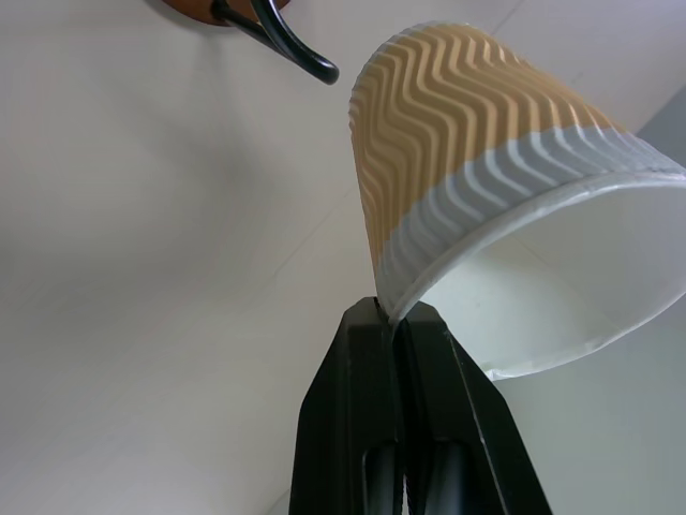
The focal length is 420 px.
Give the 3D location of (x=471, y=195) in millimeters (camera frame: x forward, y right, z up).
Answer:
(70, 22, 10)

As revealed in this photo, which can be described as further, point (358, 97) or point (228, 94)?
point (228, 94)

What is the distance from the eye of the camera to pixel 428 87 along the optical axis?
3.76 inches

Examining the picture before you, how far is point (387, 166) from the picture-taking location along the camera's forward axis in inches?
3.65

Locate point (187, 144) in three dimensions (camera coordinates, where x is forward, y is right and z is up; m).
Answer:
(0.263, -0.095, 0.071)

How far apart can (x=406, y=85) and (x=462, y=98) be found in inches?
0.80

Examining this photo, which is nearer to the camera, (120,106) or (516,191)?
(516,191)

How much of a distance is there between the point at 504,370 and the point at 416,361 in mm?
74

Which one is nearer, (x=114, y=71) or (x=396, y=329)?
(x=396, y=329)

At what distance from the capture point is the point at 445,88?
0.092 m

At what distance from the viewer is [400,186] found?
0.084 m

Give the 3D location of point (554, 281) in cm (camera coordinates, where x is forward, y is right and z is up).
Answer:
(12.7, 6.5, -0.7)

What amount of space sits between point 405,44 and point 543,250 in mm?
72

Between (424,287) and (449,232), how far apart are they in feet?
0.034

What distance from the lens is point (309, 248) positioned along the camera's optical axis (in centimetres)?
40.7

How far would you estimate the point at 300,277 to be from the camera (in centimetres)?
42.8

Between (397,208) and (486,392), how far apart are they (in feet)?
0.121

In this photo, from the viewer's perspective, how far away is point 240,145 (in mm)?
285

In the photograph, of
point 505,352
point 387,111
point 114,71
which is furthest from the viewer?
point 114,71

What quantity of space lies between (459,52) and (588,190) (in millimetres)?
58

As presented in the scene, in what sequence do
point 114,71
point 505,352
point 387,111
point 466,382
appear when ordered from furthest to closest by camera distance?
point 114,71
point 505,352
point 387,111
point 466,382

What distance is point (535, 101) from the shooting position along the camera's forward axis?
78 mm

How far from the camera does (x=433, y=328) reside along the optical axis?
0.244 ft
